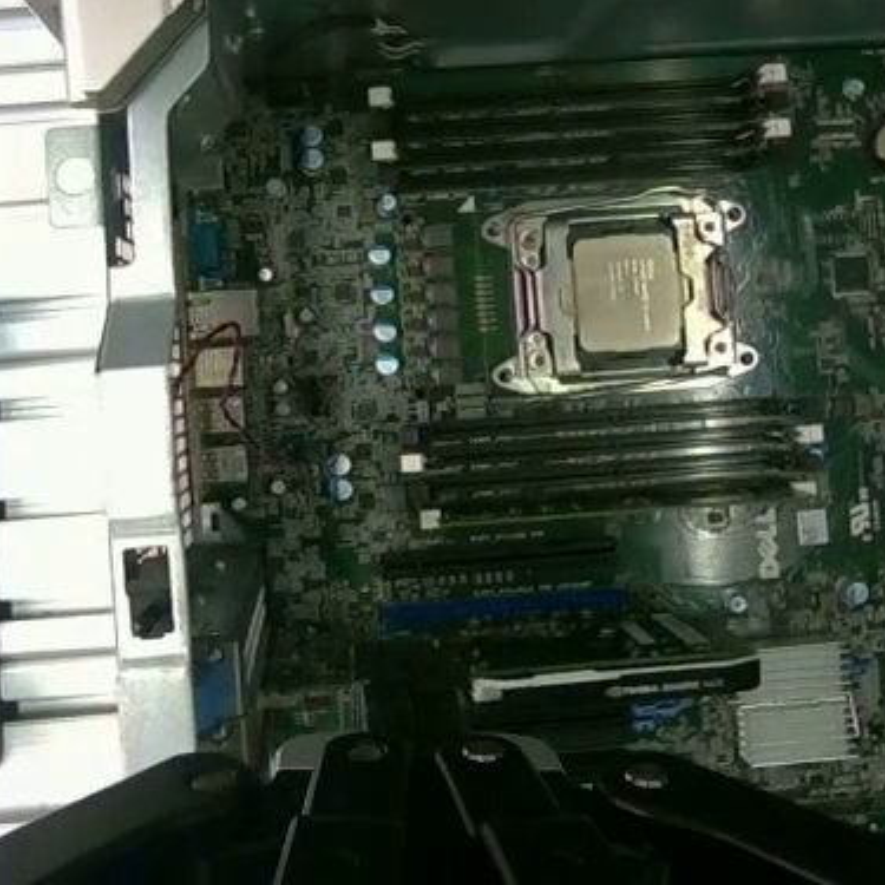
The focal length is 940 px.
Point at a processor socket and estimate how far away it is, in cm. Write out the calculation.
Position in the image: (621, 282)
Endpoints: (516, 299), (730, 283)
Span in the image = √((730 − 516)² + (299 − 283)²) = 215 px
Actual span ≈ 8.3 cm
Depth = focal length × actual span / span in the image = 940 × 8.3 / 215 = 36.3 cm
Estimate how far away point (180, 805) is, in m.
0.098
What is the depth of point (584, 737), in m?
0.351
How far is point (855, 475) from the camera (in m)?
0.359
